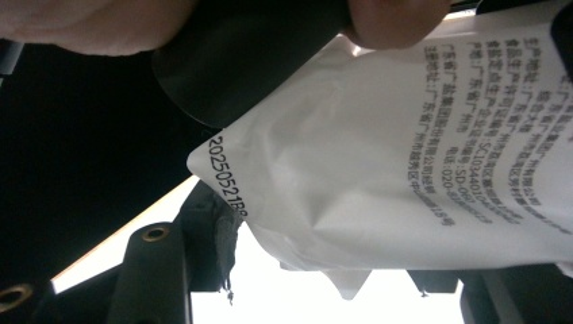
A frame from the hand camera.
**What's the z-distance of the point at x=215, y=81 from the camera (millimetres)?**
71 mm

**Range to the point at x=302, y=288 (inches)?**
9.5 in

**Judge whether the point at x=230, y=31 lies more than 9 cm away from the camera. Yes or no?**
No

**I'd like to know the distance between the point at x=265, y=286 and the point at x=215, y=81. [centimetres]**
21.8 cm

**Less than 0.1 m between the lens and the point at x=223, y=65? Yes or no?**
Yes

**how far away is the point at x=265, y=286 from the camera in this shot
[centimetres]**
24.9 cm

